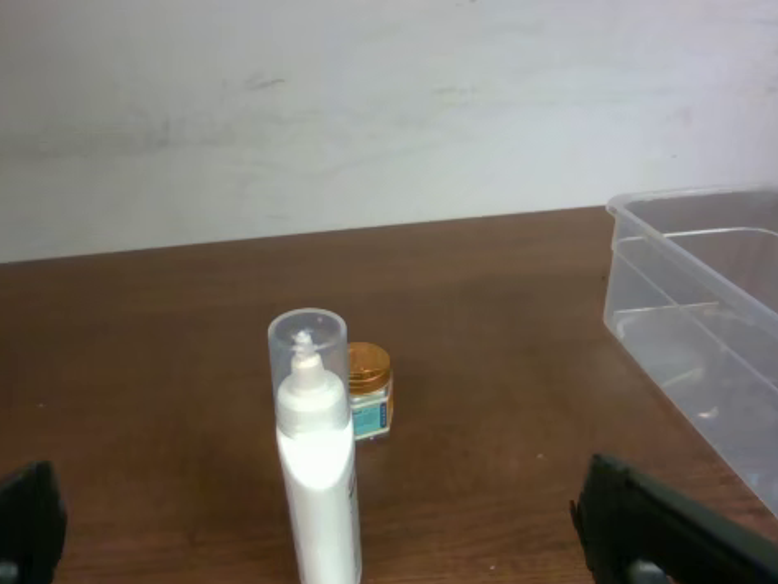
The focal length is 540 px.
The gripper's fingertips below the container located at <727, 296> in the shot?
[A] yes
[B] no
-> A
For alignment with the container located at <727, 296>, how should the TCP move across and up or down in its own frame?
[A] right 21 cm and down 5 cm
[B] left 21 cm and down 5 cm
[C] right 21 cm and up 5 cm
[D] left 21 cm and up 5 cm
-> A
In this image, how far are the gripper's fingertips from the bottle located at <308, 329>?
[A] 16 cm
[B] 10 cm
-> B
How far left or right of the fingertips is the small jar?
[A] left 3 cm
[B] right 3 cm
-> B
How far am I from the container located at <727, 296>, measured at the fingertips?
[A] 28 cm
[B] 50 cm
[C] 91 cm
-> A
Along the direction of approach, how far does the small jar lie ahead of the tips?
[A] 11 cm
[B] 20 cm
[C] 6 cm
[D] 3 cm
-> B
